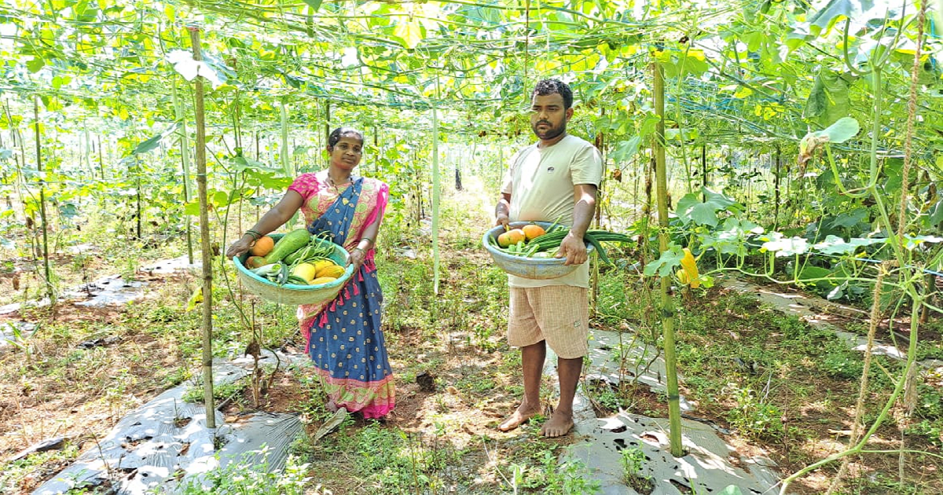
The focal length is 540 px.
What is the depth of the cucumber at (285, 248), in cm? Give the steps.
Edge pixels: (265, 259), (309, 232)
Real size ~ 25.3 cm
Size in the image = sqrt((309 - 265)**2 + (259 - 232)**2) = 52 px
Distance from the camera = focal length * real size / size in the image = 540 * 25.3 / 52 = 262.7 cm
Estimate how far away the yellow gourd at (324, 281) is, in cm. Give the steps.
Edge pixels: (308, 282), (336, 279)
Real size ~ 13.0 cm
Size in the image = sqrt((336 - 308)**2 + (282 - 279)**2) = 28 px
Distance from the camera = focal length * real size / size in the image = 540 * 13.0 / 28 = 250.7 cm
